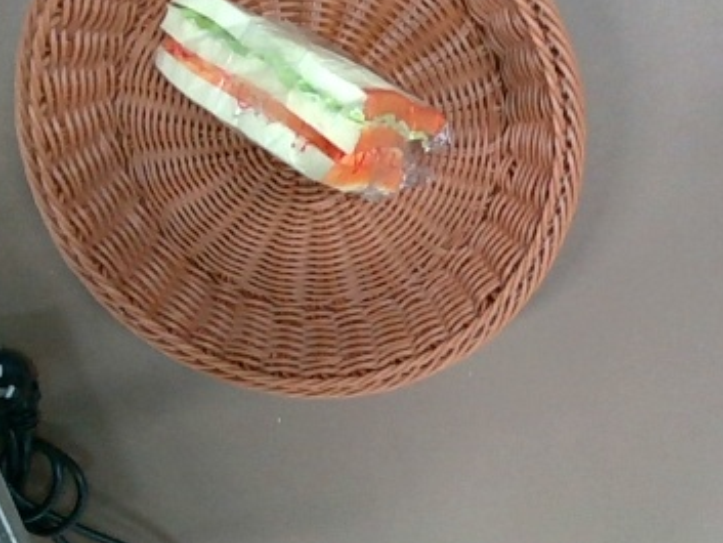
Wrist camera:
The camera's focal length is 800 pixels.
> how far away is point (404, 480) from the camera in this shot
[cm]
Looking through the camera, point (404, 480) is about 55.9 cm away.
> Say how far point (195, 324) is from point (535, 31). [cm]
The distance of point (195, 324) from point (535, 31) is about 25.4 cm.
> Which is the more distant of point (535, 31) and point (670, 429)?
For point (535, 31) versus point (670, 429), the deeper object is point (670, 429).
